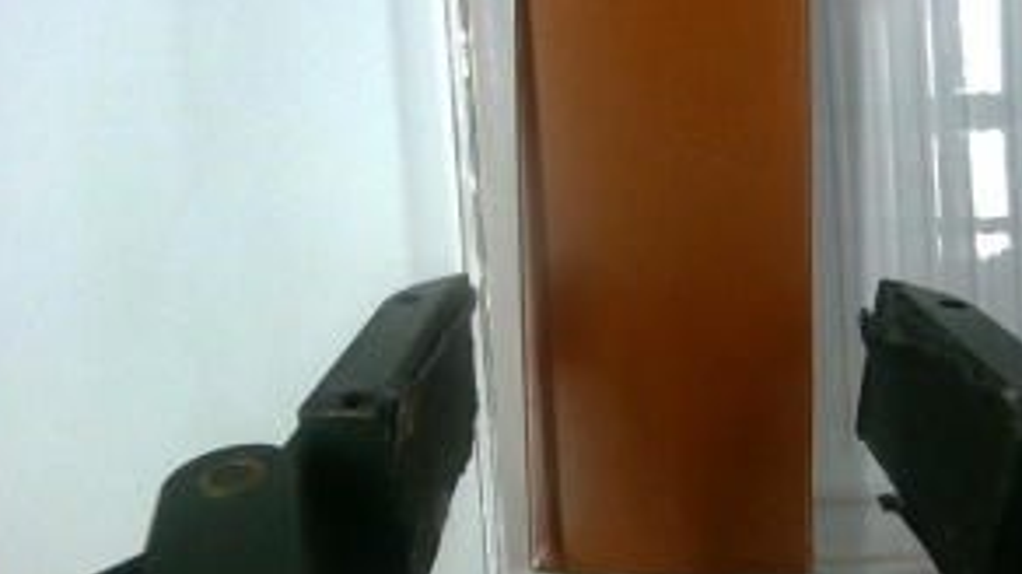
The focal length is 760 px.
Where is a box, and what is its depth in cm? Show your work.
Location: (666, 232)
Edges: (523, 231), (810, 231)
Span in the image = 810 - 523 = 287 px
True span: about 4.6 cm
Distance from the camera = focal length * true span / span in the image = 760 * 4.6 / 287 = 12.2 cm
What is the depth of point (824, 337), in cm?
18.5
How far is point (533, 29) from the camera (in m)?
0.120
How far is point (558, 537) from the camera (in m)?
0.127
